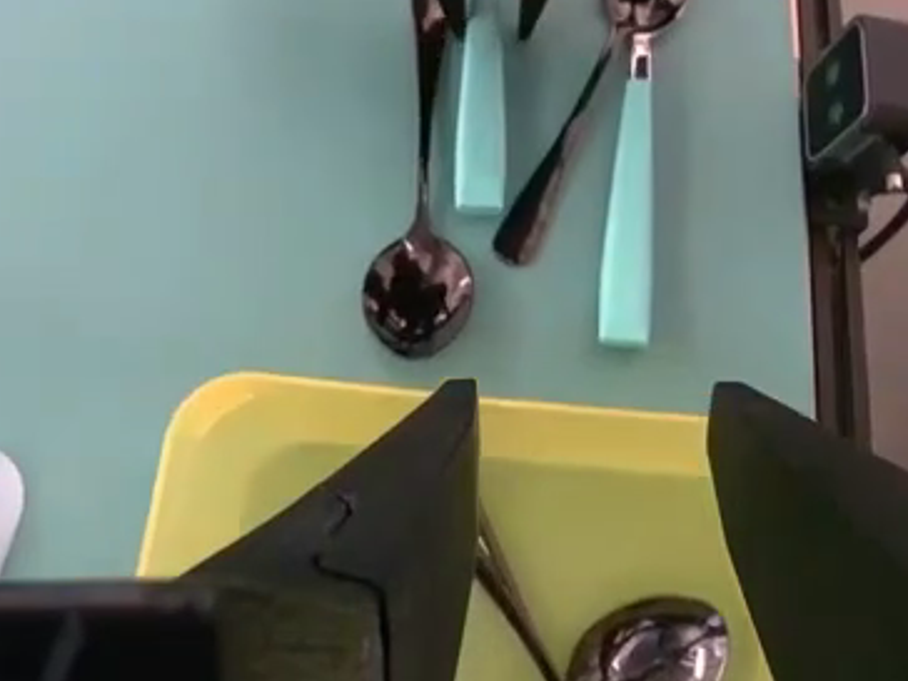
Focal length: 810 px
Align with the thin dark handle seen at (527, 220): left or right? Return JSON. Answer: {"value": "left"}
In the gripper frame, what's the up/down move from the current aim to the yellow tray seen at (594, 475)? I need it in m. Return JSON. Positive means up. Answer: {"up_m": -0.105}
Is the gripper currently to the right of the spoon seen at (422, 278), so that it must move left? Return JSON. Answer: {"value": true}
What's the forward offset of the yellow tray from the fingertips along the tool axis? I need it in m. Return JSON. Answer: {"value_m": 0.143}
